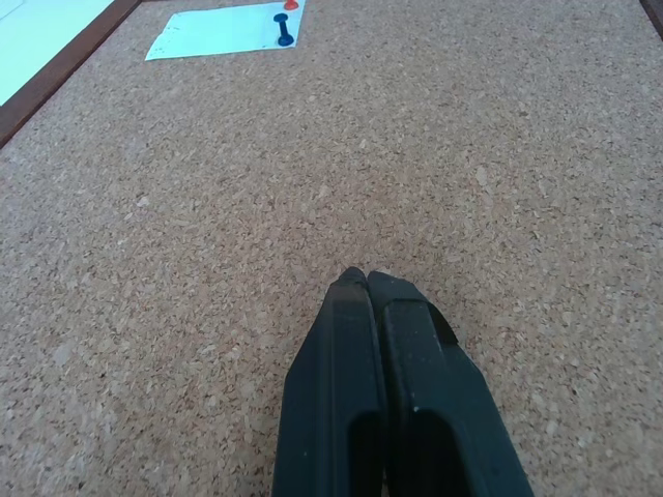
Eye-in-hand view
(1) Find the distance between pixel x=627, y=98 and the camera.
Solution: 138 millimeters
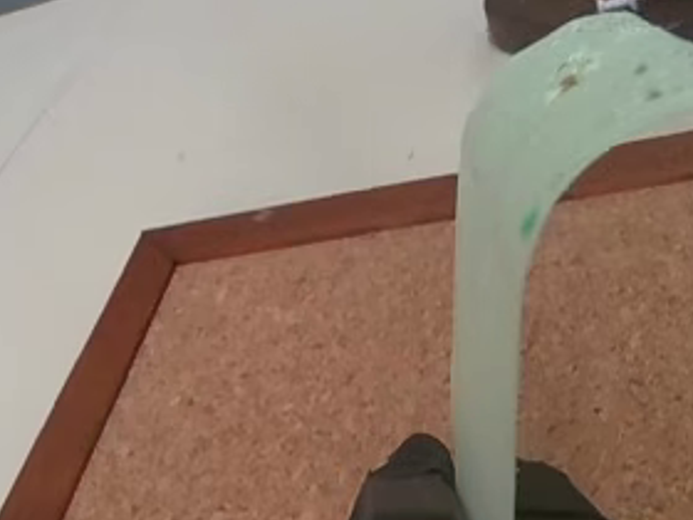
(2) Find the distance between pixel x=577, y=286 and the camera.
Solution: 218 millimeters
